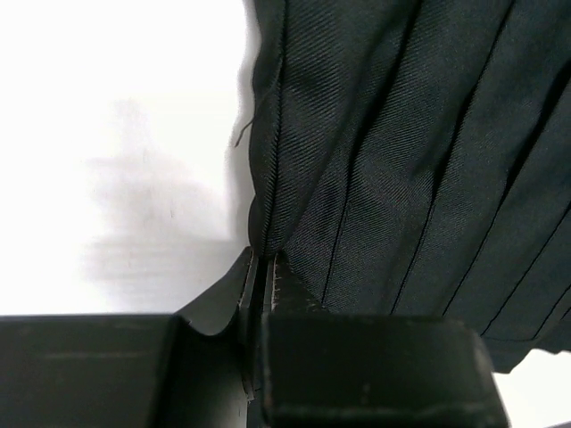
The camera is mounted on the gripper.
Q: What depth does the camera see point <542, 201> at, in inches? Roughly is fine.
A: 7
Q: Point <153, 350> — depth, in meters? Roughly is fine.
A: 0.04
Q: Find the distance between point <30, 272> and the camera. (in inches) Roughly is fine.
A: 5
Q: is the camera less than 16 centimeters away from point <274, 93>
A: yes
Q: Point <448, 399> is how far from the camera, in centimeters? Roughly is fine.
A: 3
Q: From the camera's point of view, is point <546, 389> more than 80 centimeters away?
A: no
